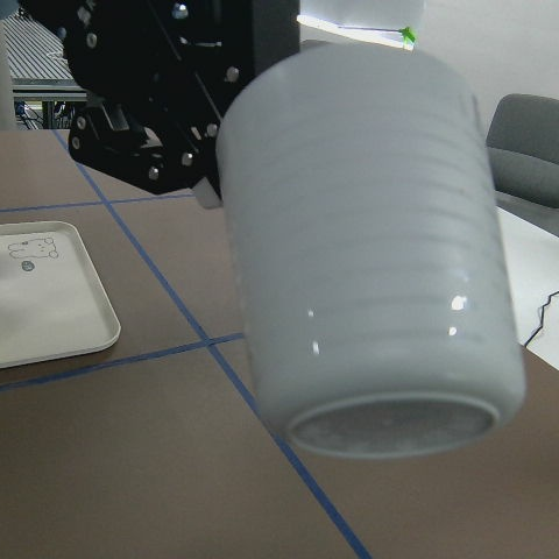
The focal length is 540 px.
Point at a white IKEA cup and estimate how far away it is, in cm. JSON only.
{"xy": [356, 183], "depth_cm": 13.9}
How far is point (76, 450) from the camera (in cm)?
48.5
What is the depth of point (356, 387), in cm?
12.8
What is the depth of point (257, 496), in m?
0.467
